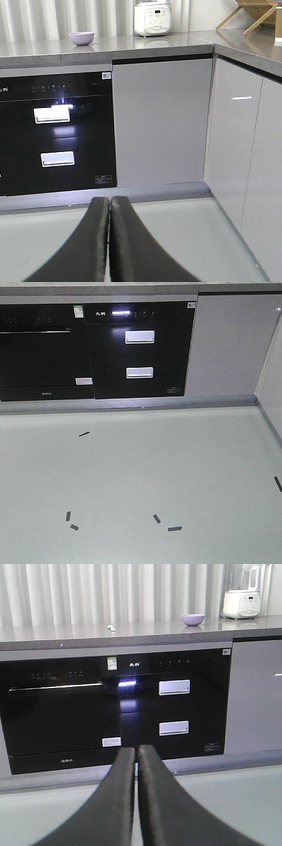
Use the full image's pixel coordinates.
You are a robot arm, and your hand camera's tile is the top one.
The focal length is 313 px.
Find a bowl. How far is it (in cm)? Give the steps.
Pixel: (81, 38)
Endpoints: (70, 38), (93, 38)
Apparent span = 93 - 70 = 23 px
True span ≈ 11.5 cm
Distance from the camera = focal length · true span / apparent span = 313 · 11.5 / 23 = 156.5 cm
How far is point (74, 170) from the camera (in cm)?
162.0
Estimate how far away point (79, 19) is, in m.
1.93
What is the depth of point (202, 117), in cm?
153.5
